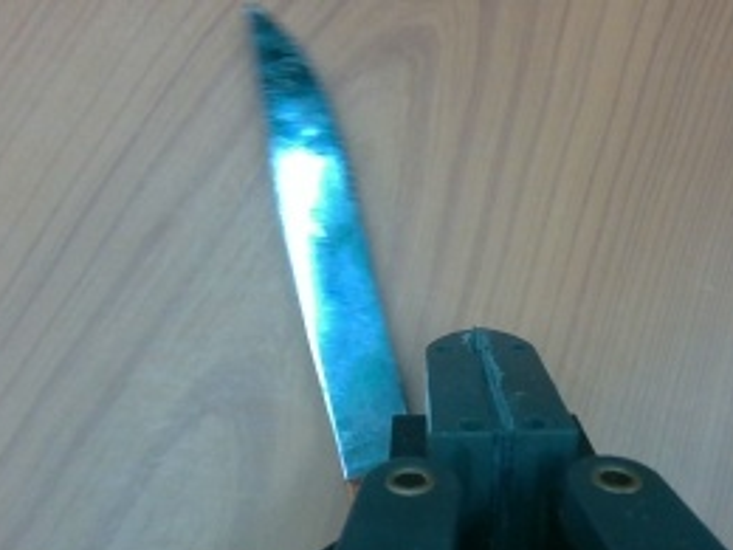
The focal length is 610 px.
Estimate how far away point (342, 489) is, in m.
0.109
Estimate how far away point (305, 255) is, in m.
0.124
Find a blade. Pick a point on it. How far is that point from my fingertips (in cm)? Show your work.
Where the fingertips would meet: at (478, 379), depth: about 11.4 cm
Blade: at (311, 176), depth: about 13.1 cm
Ahead = object depth - fingertip depth = 13.1 - 11.4 = 1.7 cm
Right of the fingertips: about -3.4 cm
Down from the fingertips: about -4.2 cm
Straight-line distance = sqrt(ahead^2 + right^2 + down^2) = sqrt(1.7^2 + (-3.4)^2 + (-4.2)^2) = 5.7 cm
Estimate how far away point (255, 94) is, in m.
0.142
